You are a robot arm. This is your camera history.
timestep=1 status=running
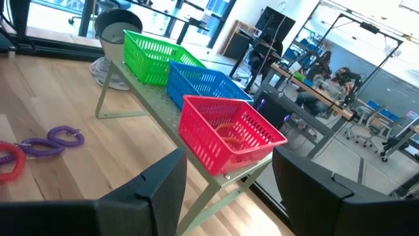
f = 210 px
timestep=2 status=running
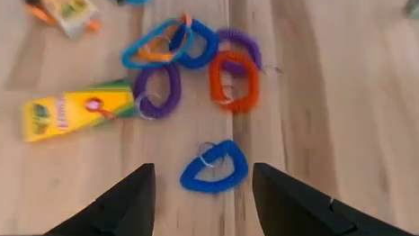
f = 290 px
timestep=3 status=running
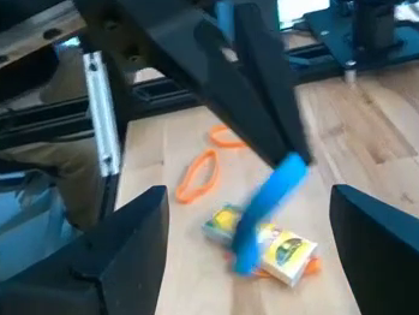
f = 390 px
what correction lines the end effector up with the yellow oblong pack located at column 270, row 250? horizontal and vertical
Right 2.9 cm, down 14.4 cm.
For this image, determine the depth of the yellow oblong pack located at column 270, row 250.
Approx. 31.3 cm.
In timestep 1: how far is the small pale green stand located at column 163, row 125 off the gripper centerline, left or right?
Left 8.9 cm.
